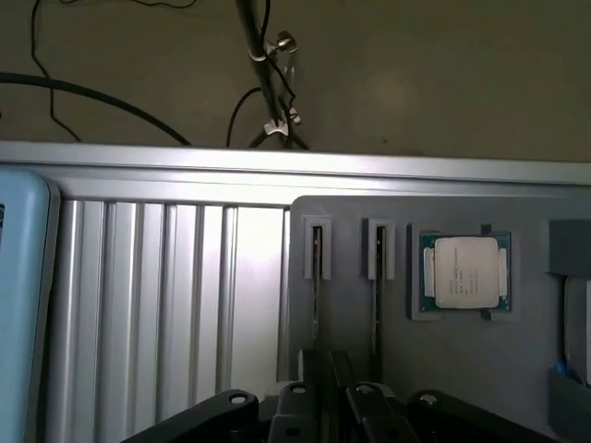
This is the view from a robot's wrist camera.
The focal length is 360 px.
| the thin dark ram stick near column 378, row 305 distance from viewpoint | 22.5 cm |
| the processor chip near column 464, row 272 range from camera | 21.5 cm |
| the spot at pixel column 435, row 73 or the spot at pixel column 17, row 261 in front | the spot at pixel column 17, row 261 |
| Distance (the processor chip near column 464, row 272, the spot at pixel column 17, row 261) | 26.0 cm |
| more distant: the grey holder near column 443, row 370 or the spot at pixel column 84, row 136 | the spot at pixel column 84, row 136 |
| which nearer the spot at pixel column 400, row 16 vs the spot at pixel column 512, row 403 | the spot at pixel column 512, row 403 |
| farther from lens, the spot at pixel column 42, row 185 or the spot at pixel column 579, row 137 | the spot at pixel column 579, row 137 |
